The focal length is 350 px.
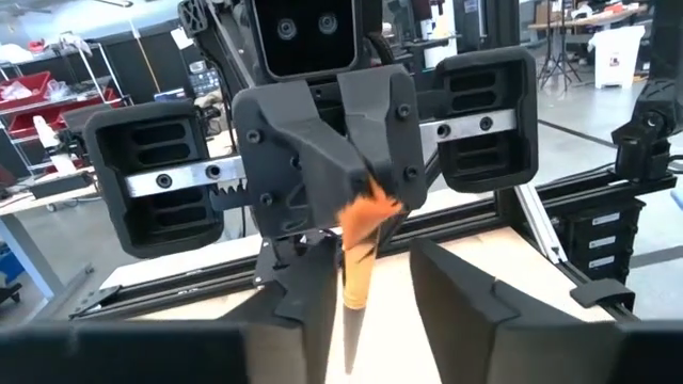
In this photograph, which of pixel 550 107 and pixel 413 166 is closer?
pixel 413 166

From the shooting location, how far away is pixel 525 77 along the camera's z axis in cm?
15.1

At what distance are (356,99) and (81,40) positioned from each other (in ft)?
16.678

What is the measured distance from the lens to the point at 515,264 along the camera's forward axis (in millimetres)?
484

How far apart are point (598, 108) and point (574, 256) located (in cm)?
376.3

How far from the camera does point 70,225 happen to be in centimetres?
358.0

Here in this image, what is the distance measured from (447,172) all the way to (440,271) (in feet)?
0.324

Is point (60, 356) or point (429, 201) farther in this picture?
point (429, 201)

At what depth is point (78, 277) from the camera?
251.5cm

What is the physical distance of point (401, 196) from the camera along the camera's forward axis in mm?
141

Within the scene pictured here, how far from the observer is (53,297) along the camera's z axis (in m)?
2.325

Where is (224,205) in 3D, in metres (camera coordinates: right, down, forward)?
(-0.052, 0.004, 0.151)

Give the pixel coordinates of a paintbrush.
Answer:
(352, 288)

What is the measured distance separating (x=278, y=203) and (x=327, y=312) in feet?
0.199

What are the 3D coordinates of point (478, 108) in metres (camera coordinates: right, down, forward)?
(0.063, -0.041, 0.161)

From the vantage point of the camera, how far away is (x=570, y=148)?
2.812 metres

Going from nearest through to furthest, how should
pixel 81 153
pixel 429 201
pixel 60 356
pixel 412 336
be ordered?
pixel 60 356, pixel 412 336, pixel 429 201, pixel 81 153

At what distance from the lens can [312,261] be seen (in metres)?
0.086
